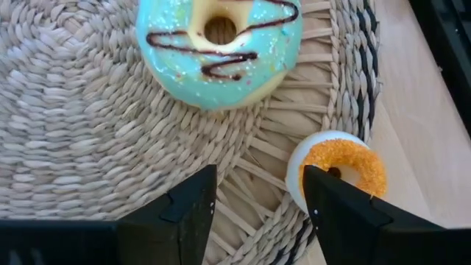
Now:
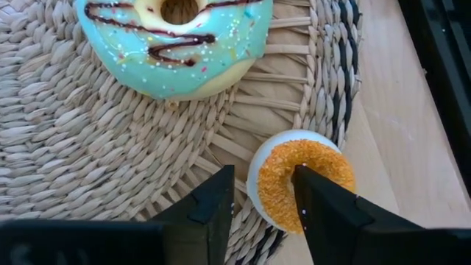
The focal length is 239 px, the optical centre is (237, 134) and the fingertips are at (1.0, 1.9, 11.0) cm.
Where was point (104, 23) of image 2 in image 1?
[163, 49]
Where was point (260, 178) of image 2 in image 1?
[300, 174]
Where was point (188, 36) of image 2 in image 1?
[234, 55]
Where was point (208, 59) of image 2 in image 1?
[252, 73]
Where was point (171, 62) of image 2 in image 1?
[221, 78]
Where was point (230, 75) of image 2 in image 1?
[270, 85]
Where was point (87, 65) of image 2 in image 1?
[139, 83]
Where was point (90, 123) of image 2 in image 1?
[145, 133]
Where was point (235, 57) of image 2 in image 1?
[274, 70]
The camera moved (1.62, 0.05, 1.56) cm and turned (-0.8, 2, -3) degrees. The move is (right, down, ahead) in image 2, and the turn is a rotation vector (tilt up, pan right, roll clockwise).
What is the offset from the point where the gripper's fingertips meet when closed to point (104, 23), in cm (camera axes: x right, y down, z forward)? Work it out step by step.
Same point in image 1: (163, 49)
Lens distortion: small
With the camera's turn undone = (163, 49) rotated by (0.8, -2, 3) degrees = (158, 40)
Parallax in x = 158 - 104 = 54 px
Pixels from centre = 158 - 237 = -79 px
Depth = (focal length · move right - pixels from centre · move ahead) / parallax = (239 · 1.62 - (-79) · 1.56) / 54 = (387.18 - (-123.24)) / 54 = 510.42 / 54 = 9.5 cm
Right of the camera = (x - centre x) · depth / focal length = (104 - 237) · 9.5 / 239 = -5.3 cm
Down from the camera = (y - centre y) · depth / focal length = (23 - 134) · 9.5 / 239 = -4.4 cm
Offset = (right, down, depth) - fingertips = (-5.3, -4.4, 9.5) - (1.0, 1.9, 11.0) = (-6.3, -6.3, -1.5) cm
Would the fingertips close on that exact spot? no
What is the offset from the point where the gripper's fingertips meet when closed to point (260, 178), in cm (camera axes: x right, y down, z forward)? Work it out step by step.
Same point in image 1: (300, 174)
Lens distortion: small
With the camera's turn undone = (300, 174) rotated by (0.8, -2, 3) degrees = (289, 173)
Parallax in x = 289 - 260 = 29 px
Pixels from centre = 289 - 237 = 52 px
Depth = (focal length · move right - pixels from centre · move ahead) / parallax = (239 · 1.62 - 52 · 1.56) / 29 = (387.18 - 81.12) / 29 = 306.06 / 29 = 10.6 cm
Right of the camera = (x - centre x) · depth / focal length = (260 - 237) · 10.6 / 239 = 1.0 cm
Down from the camera = (y - centre y) · depth / focal length = (178 - 134) · 10.6 / 239 = 2.0 cm
Offset = (right, down, depth) - fingertips = (1.0, 2.0, 10.6) - (1.0, 1.9, 11.0) = (0.0, 0.1, -0.4) cm
Would the fingertips close on that exact spot? yes
